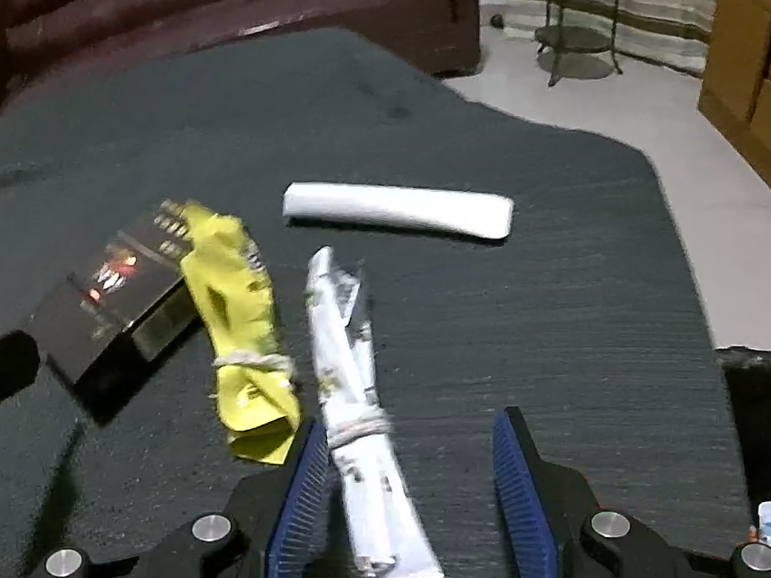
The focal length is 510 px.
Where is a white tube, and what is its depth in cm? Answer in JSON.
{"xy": [399, 211], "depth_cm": 19.9}
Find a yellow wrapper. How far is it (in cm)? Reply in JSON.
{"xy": [239, 316], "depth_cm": 15.1}
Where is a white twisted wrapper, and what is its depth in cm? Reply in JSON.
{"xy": [360, 409], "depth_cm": 13.7}
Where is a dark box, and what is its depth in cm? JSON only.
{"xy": [119, 300], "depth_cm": 15.8}
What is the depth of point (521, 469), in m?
0.095
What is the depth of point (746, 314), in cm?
88.4
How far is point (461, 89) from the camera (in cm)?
158.7
